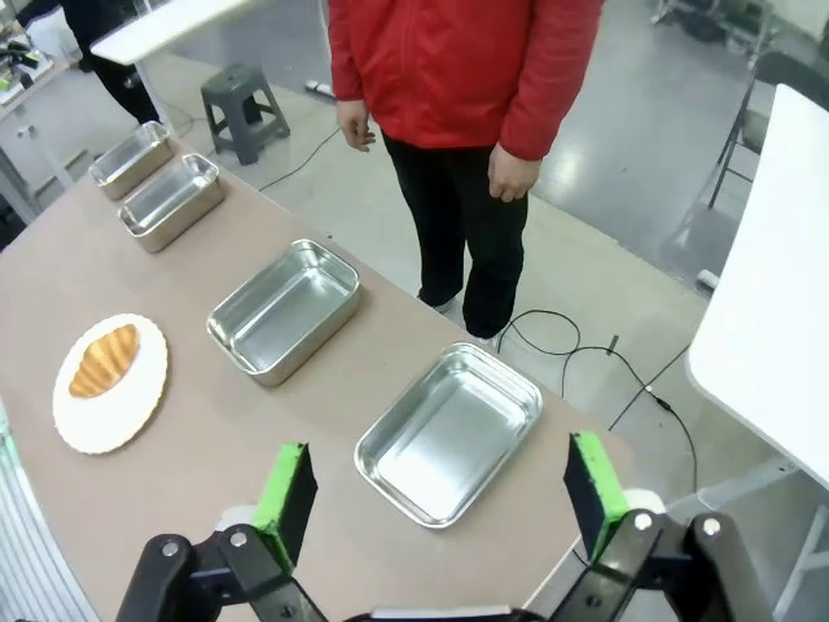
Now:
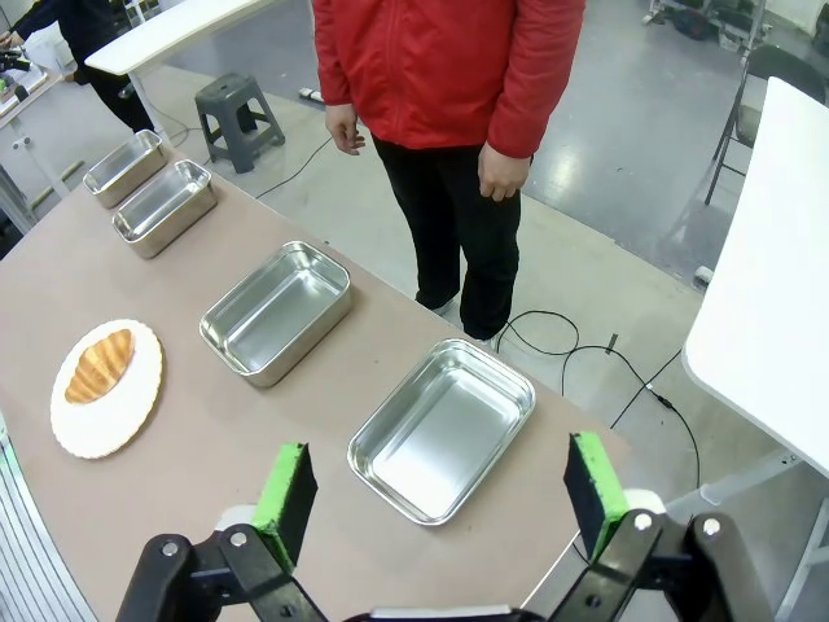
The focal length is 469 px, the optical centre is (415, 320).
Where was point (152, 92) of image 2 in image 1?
[157, 82]
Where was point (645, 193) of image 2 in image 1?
[650, 195]
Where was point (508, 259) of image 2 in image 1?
[513, 259]
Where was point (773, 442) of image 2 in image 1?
[771, 449]
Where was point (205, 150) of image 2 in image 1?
[209, 141]
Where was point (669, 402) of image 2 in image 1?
[667, 404]
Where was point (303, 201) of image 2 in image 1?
[307, 194]
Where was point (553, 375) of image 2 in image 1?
[554, 375]
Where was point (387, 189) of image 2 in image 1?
[394, 186]
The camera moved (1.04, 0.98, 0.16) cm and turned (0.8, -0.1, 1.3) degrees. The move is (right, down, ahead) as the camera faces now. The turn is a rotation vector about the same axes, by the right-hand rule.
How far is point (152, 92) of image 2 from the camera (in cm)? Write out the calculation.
In image 1: (157, 82)
Lens distortion: too large to triangulate
Estimated depth ≈ 302.0 cm
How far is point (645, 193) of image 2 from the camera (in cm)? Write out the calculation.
In image 1: (650, 195)
Lens distortion: too large to triangulate
Estimated depth ≈ 188.7 cm
